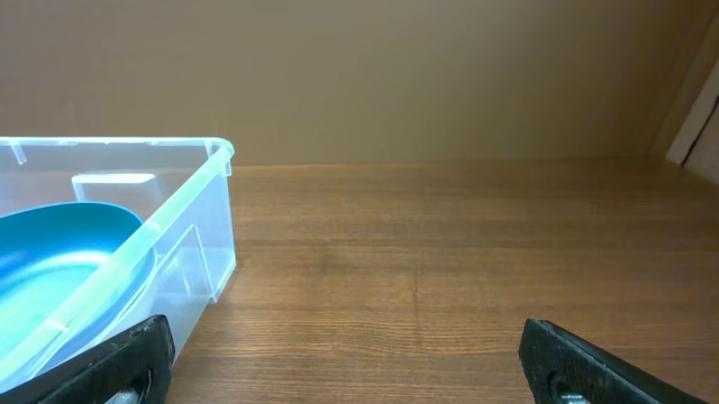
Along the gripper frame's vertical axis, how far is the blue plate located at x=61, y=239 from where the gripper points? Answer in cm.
Down: 11.2 centimeters.
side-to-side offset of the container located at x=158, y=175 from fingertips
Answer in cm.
Left: 20.9 centimeters.
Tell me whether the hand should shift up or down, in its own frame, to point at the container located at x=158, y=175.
Down.
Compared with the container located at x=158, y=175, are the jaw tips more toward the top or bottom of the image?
Bottom.
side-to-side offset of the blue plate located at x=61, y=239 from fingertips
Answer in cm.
Left: 29.3 centimeters.
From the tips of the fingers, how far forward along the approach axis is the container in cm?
About 28.3 centimeters.
